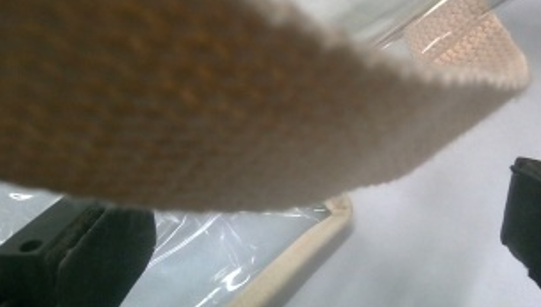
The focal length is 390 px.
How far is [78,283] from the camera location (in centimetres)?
6.3

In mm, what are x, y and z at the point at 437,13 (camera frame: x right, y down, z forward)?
(51, -43, 115)

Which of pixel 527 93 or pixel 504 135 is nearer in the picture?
pixel 504 135

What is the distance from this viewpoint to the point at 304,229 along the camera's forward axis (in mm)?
161

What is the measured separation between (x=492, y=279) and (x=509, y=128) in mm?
112

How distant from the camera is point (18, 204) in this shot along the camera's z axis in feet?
0.536

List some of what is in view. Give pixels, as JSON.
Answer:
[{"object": "webbing strap", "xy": [180, 98]}]

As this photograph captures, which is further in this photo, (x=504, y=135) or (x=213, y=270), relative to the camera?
(x=504, y=135)

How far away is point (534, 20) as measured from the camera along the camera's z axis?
1.109 feet

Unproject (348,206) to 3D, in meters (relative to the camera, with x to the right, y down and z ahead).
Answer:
(0.034, 0.023, 0.168)

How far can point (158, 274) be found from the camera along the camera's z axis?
14.5 centimetres

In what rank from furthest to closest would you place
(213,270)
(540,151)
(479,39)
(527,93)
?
(527,93)
(540,151)
(213,270)
(479,39)

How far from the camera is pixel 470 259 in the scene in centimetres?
16.4

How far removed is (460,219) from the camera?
0.587 feet

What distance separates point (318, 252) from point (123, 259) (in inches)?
3.75

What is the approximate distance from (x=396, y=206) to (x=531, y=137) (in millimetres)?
114

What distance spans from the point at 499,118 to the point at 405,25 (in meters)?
0.149

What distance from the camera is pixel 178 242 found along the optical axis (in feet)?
0.508
